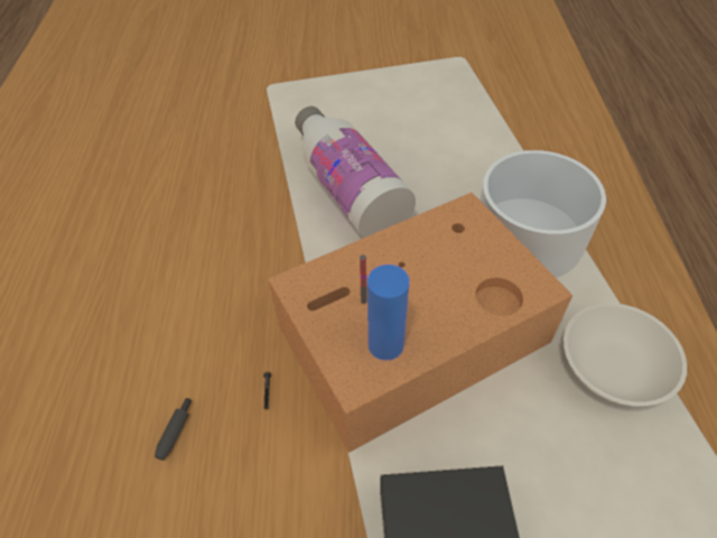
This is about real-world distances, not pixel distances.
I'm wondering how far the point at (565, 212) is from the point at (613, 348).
14.5 centimeters.
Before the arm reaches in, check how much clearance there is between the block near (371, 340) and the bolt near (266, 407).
2.3 centimeters.
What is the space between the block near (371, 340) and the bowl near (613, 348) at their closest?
0.5 centimeters.
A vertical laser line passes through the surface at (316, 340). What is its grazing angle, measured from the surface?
90 deg.
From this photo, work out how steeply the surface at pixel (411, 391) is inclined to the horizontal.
90 deg.
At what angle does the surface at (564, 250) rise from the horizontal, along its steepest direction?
89 deg.
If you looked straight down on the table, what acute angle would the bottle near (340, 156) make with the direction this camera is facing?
28 deg.
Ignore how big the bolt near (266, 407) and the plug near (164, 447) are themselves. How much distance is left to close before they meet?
5.3 centimeters.
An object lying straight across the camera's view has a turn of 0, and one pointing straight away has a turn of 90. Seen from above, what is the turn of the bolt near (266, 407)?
86 deg.
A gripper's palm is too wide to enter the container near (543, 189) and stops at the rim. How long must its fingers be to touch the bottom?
5.5 centimeters.
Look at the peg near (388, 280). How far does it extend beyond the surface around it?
7.0 centimeters.
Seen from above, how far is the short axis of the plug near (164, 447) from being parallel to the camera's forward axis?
74 deg.
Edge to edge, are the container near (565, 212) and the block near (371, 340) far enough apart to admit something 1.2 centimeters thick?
No.
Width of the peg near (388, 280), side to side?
2.4 centimeters.
